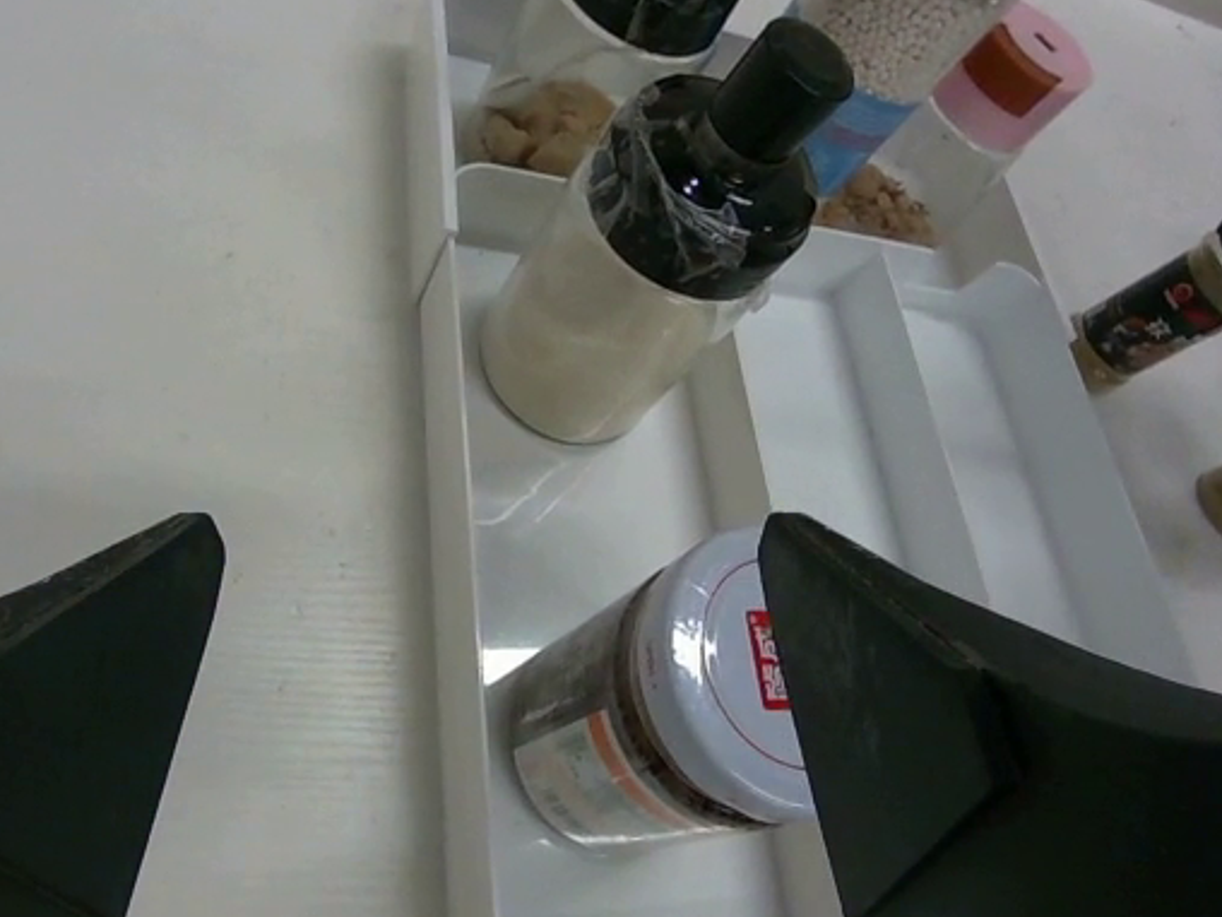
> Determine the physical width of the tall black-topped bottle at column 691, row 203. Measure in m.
0.055
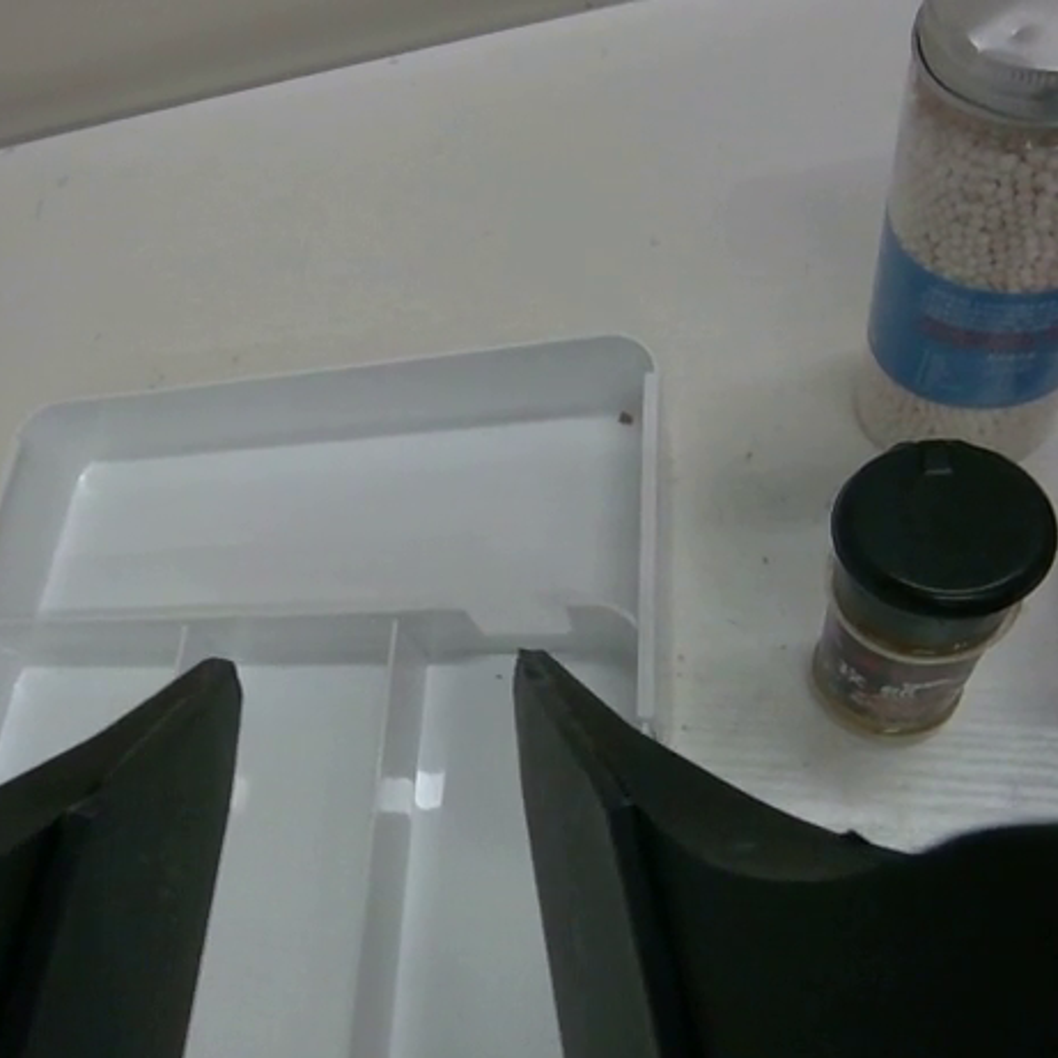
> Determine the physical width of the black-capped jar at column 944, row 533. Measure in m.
0.041
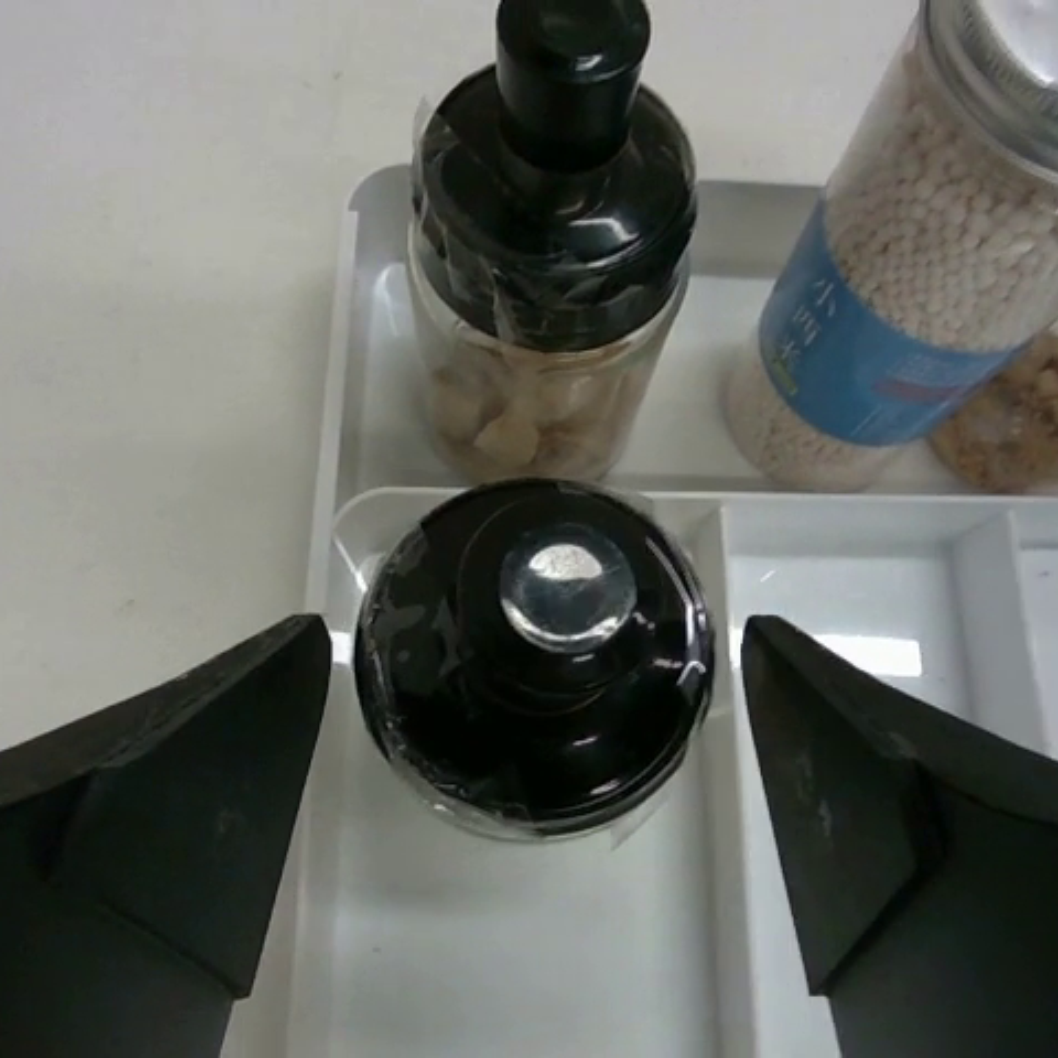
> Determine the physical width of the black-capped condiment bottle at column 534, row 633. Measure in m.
0.051
